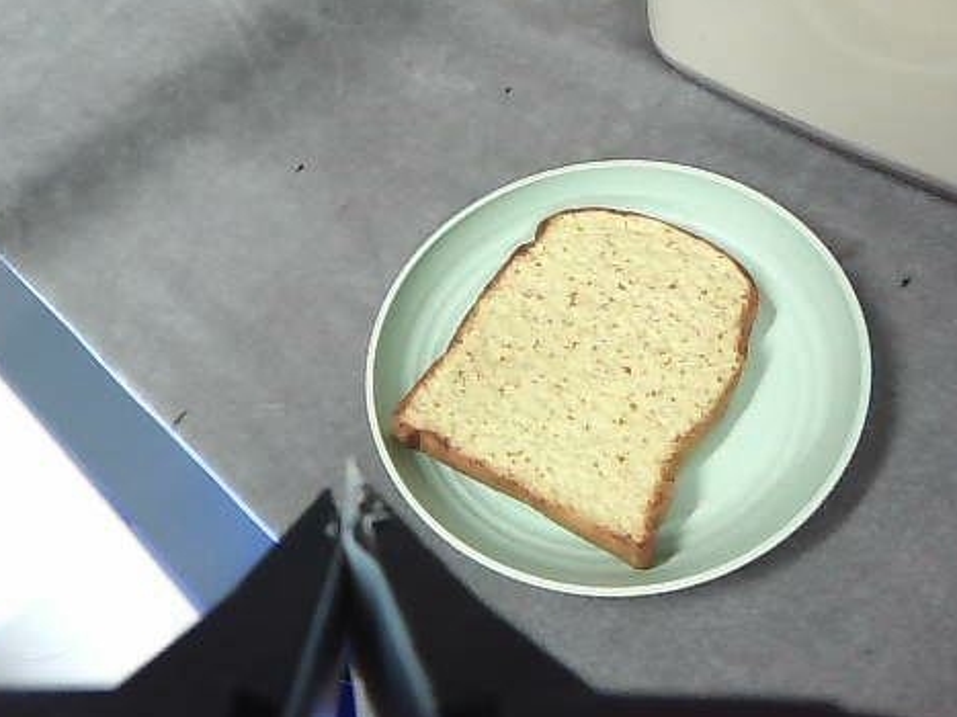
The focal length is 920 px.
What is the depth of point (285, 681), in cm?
8.0
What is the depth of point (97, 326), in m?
0.505
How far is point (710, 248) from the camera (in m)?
0.394
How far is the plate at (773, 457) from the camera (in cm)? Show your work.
Physical size ≈ 19.6 cm
Opposite edges: (367, 377), (869, 377)
Size in the image = 869 - 367 = 502 px
Depth = focal length · physical size / size in the image = 920 · 19.6 / 502 = 35.9 cm
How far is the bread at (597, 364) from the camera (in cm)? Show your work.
Physical size ≈ 10.8 cm
Opposite edges: (478, 301), (709, 424)
Size in the image = √((709 - 478)² + (424 - 301)²) = 262 px
Depth = focal length · physical size / size in the image = 920 · 10.8 / 262 = 37.9 cm
